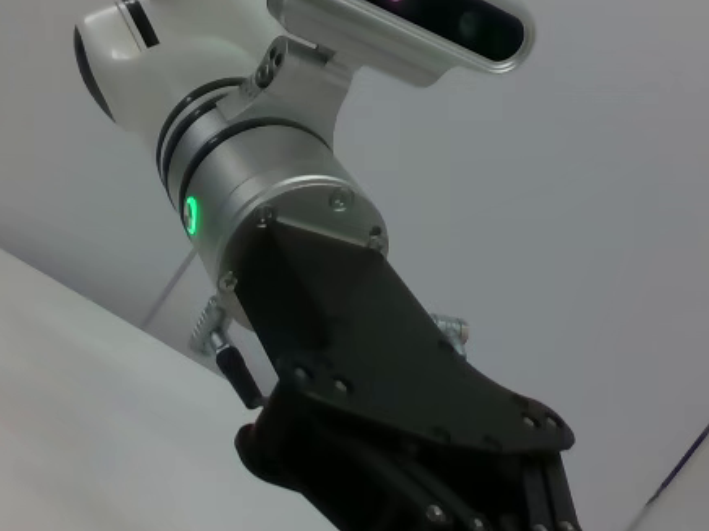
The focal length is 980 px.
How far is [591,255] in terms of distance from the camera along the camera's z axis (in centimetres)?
80.6

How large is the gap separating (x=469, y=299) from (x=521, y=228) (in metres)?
0.076

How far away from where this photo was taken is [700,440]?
88.4 cm

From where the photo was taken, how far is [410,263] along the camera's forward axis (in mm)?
808

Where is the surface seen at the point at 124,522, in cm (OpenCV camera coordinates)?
(-13.7, 15.3, 59.9)

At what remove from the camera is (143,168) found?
0.783 metres

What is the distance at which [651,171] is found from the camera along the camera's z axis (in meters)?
0.775

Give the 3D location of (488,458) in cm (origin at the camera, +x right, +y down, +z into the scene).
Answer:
(3.0, 4.3, 21.9)

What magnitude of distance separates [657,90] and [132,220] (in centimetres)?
43.0

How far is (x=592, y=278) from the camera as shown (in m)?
0.814

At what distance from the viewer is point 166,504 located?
0.639m

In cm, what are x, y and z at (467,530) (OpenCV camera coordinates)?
(2.3, 5.4, 20.4)

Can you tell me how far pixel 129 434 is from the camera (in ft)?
2.238

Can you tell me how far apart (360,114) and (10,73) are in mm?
269

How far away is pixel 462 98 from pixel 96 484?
0.382m

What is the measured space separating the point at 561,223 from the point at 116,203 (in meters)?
0.363

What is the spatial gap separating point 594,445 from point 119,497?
0.449m

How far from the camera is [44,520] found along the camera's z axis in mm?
566
